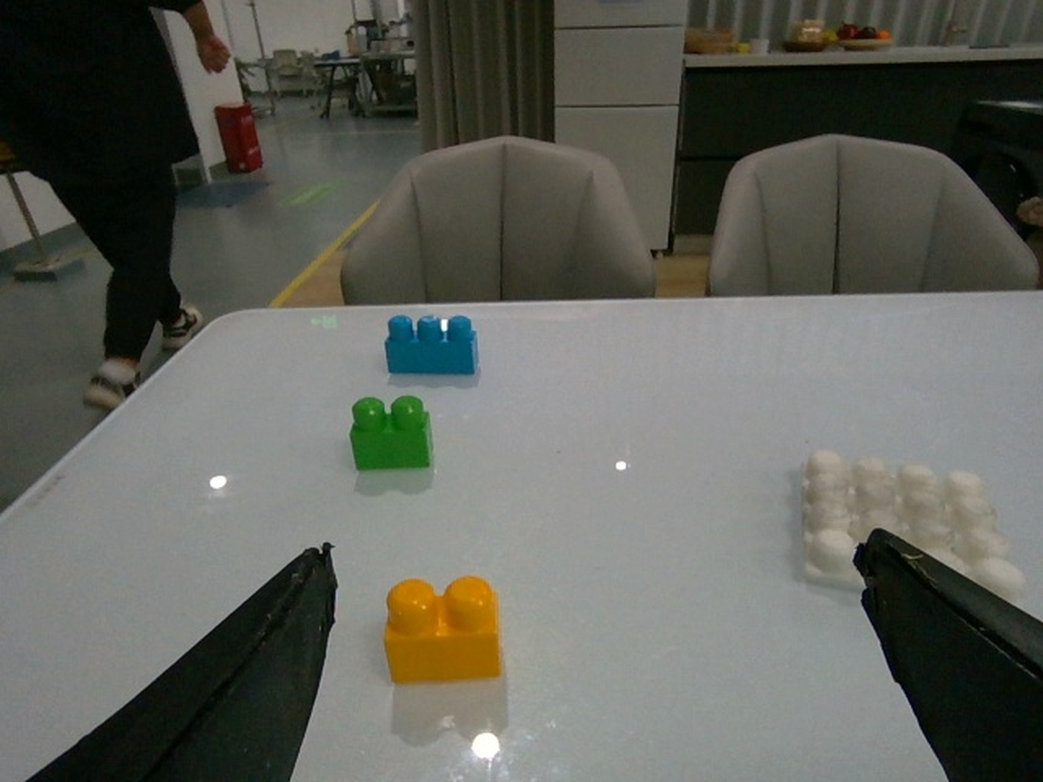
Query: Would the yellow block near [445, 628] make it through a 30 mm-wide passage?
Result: No
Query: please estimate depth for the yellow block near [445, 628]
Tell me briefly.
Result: The estimated depth of the yellow block near [445, 628] from the camera is 357 mm.
